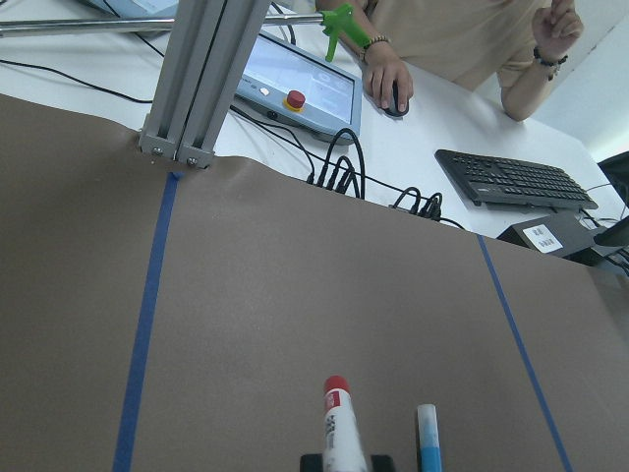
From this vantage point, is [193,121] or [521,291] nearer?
[193,121]

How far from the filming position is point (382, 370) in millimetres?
395

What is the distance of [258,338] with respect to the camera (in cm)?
36.2

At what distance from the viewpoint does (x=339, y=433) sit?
197 millimetres

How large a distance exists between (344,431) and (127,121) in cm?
53.6

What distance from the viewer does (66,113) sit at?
419 millimetres

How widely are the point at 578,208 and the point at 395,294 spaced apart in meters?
0.76

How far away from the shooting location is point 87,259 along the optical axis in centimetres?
34.1

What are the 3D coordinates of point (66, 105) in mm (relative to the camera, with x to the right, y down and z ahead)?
(-313, -167, 574)

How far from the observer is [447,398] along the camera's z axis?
407 millimetres

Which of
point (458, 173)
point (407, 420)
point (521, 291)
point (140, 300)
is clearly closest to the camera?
point (140, 300)

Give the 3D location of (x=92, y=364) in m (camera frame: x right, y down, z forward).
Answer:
(-0.144, 0.082, 0.297)

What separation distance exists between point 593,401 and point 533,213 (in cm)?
52.4

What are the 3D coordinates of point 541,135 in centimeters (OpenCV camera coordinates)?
(63.3, -28.7, 127.4)

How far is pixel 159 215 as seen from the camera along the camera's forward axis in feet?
1.29

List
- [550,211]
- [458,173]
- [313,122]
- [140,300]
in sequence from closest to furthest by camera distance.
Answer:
[140,300] < [313,122] < [458,173] < [550,211]

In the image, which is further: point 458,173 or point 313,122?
point 458,173

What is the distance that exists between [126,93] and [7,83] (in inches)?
5.50

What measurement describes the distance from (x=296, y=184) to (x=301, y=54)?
0.47 meters

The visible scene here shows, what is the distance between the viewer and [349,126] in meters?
0.78

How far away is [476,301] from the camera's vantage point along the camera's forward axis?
0.51 meters

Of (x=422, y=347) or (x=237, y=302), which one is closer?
(x=237, y=302)

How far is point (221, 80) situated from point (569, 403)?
467mm
